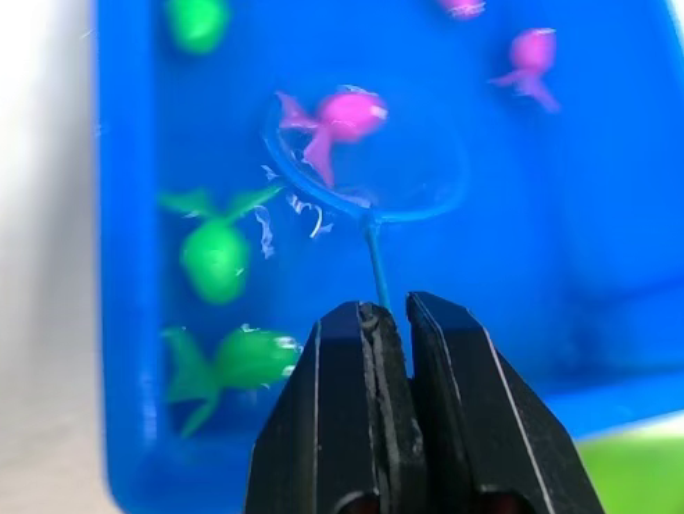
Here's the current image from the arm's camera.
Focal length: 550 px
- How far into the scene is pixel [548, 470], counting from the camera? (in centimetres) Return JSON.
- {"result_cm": 5.8}
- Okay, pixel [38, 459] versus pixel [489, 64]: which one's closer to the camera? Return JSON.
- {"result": "pixel [38, 459]"}
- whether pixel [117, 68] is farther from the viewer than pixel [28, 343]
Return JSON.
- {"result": false}
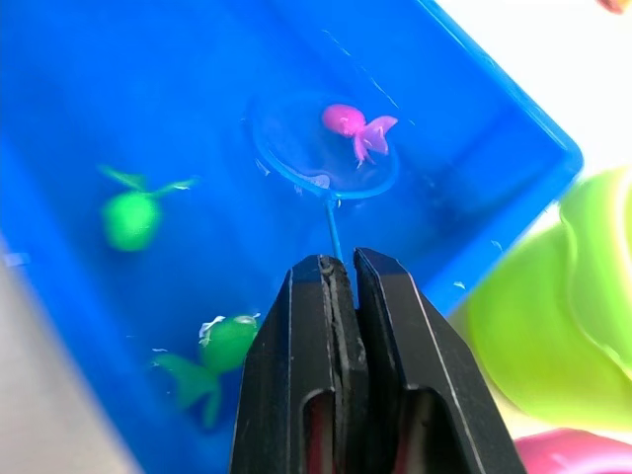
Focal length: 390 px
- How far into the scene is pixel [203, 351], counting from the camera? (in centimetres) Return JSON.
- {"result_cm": 13.6}
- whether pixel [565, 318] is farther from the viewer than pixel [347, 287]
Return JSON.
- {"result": true}
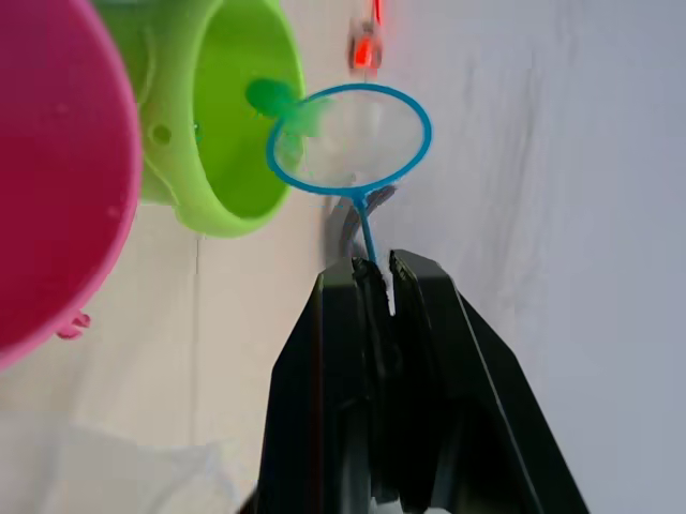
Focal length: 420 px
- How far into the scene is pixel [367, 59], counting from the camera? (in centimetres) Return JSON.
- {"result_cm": 54.7}
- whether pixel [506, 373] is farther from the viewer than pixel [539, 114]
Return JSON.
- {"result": false}
